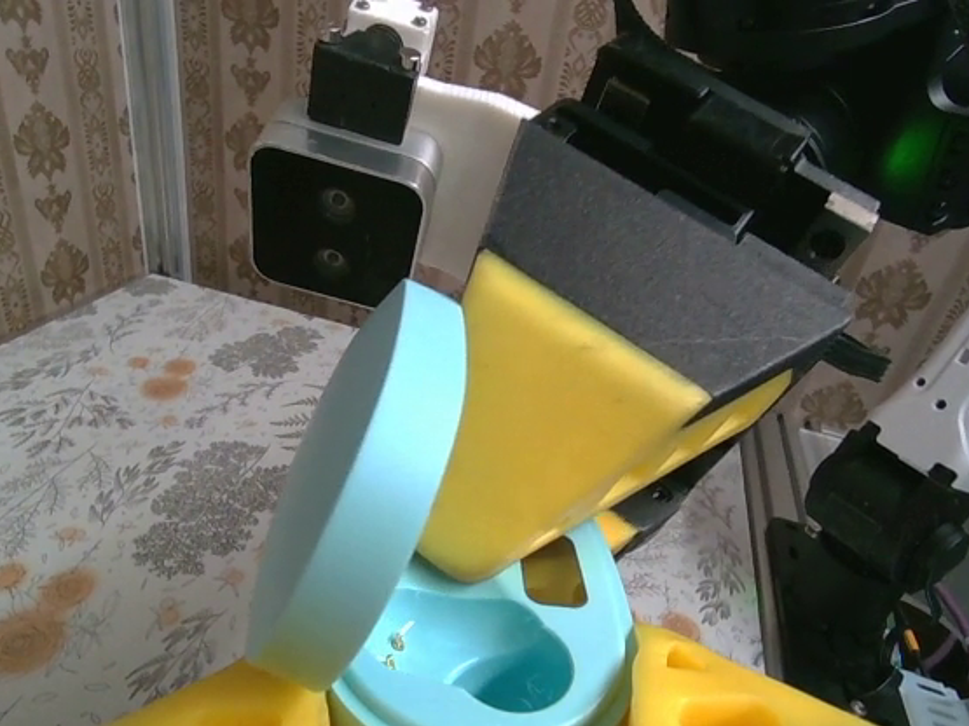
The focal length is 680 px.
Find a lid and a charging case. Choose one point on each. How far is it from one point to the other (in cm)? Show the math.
Lid: at (362, 487), depth ≈ 5.7 cm
Charging case: at (419, 688), depth ≈ 7.1 cm
Offset across the image ≈ 2.3 cm
Depth offset = 7.1 - 5.7 = 1.4 cm
Total distance = √(offset across the image² + depth offset²) = √(2.3² + 1.4²) = 2.7 cm
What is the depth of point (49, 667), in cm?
37.5
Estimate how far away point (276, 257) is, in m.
0.172
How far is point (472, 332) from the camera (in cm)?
8.6
